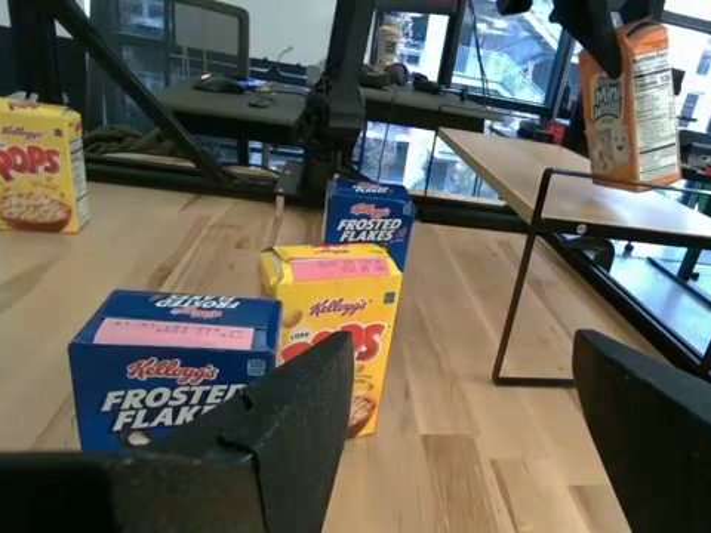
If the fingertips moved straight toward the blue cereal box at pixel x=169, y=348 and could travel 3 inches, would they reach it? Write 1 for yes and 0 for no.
0
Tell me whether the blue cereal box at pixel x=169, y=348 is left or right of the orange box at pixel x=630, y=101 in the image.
left
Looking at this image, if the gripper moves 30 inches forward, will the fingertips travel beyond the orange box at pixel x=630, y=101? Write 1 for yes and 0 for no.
1
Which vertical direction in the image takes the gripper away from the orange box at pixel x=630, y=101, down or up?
down
